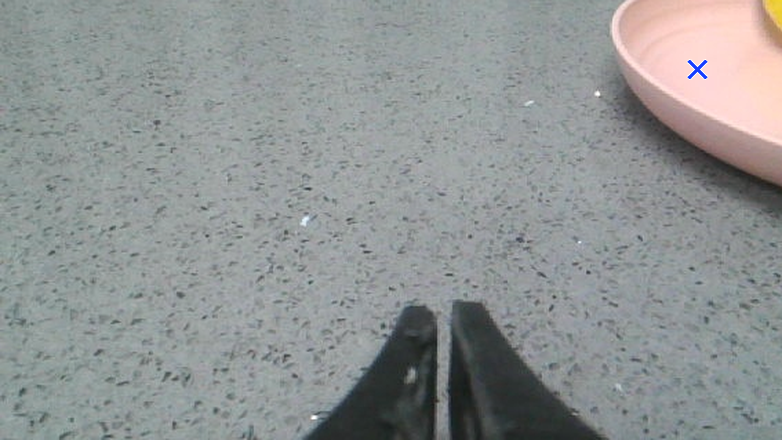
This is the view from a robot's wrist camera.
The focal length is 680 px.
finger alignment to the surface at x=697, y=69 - right by 4.9 in, then up by 0.5 in
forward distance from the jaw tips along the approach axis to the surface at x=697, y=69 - 8.8 in
